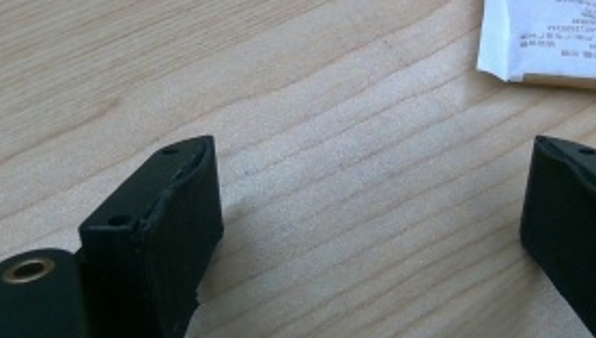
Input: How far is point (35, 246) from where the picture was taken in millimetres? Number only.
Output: 107
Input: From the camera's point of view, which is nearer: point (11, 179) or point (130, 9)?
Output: point (11, 179)
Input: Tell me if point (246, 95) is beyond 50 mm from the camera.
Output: yes
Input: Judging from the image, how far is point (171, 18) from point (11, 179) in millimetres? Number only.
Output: 58
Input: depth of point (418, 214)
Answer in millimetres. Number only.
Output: 104
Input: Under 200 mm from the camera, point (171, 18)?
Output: yes
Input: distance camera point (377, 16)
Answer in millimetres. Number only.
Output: 131
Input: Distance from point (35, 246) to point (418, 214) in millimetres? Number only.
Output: 85
